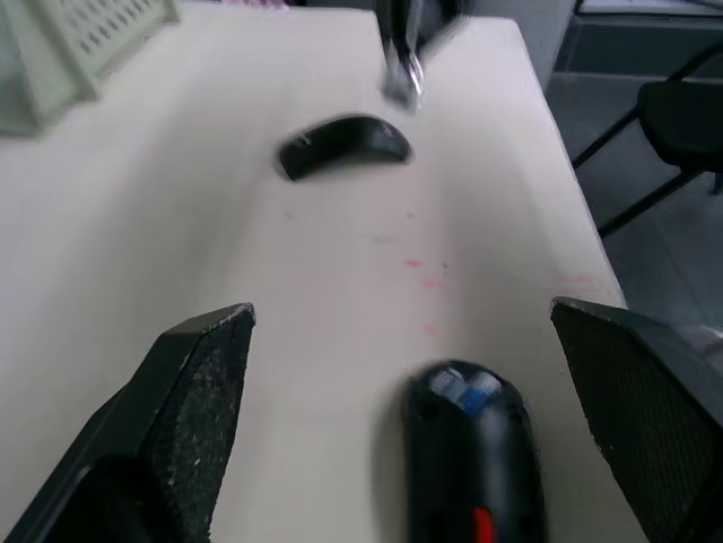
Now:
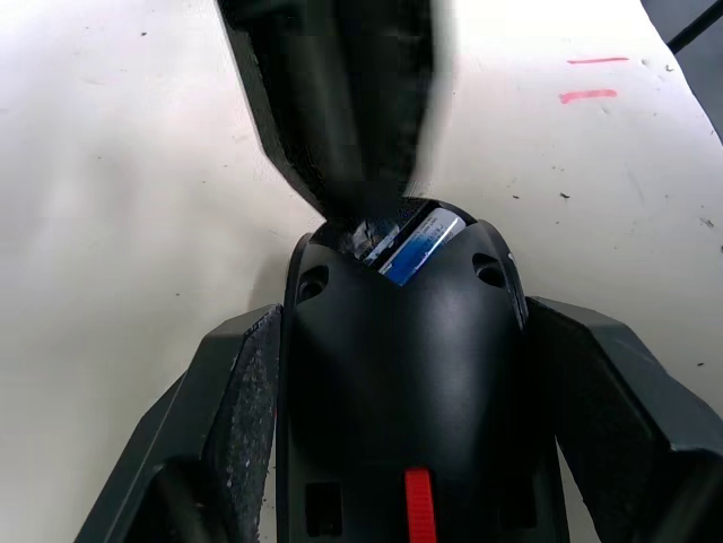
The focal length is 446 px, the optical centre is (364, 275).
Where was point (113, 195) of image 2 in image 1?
[288, 332]
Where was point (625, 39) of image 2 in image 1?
[601, 267]
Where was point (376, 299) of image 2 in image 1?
[469, 428]
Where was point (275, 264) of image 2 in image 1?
[393, 393]
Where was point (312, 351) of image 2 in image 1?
[437, 452]
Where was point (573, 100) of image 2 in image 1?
hidden
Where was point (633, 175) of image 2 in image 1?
hidden
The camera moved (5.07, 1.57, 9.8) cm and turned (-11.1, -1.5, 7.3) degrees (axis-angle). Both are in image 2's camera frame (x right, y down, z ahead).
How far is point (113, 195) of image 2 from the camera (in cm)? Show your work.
Same point in image 1: (288, 332)
Lens distortion: small
Corrected for the turn = (288, 332) rotated by (11.1, 1.5, -7.3) degrees = (303, 254)
Parallax in x = 303 − 113 = 190 px
Pixels from centre = 303 − 364 = -61 px
Depth = (focal length × move right − pixels from centre × move ahead) / parallax = (446 × 5.07 − (-61) × 9.8) / 190 = (2261.22 − (-597.8)) / 190 = 2859.02 / 190 = 15.0 cm
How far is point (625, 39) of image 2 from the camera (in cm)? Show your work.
Same point in image 1: (601, 267)
Lens distortion: small
Corrected for the turn = (601, 267) rotated by (11.1, 1.5, -7.3) degrees = (615, 146)
Parallax in y = 146 − 39 = 107 px
Pixels from centre = 146 − 275 = -129 px
Depth = (focal length × move down − pixels from centre × move ahead) / parallax = (446 × 1.57 − (-129) × 9.8) / 107 = (700.22 − (-1264.2)) / 107 = 1964.42 / 107 = 18.4 cm
